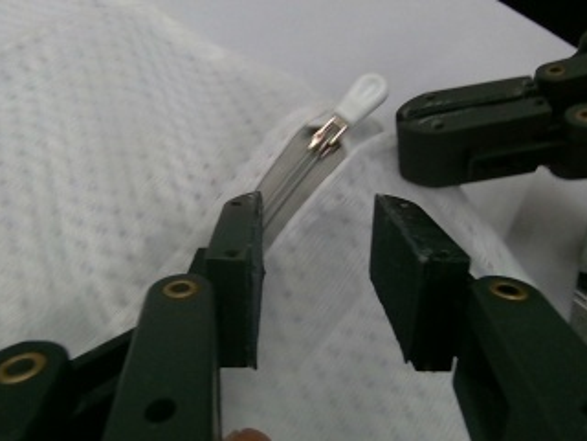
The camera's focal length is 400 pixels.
[request] From the camera, how far is point x=303, y=392?
[A] 0.109 meters
[B] 0.075 meters
[reply] [A] 0.109 meters
[request] Report the depth value at point x=63, y=92.
[A] 0.075 meters
[B] 0.149 meters
[reply] [B] 0.149 meters
[request] Distance from point x=294, y=230 to point x=129, y=247?
[A] 0.033 meters
[B] 0.053 meters
[C] 0.020 meters
[D] 0.012 meters
[reply] [B] 0.053 meters
[request] Which is closer to where the photo was taken from, point x=294, y=230 or point x=164, y=313?
[A] point x=294, y=230
[B] point x=164, y=313
[reply] [B] point x=164, y=313
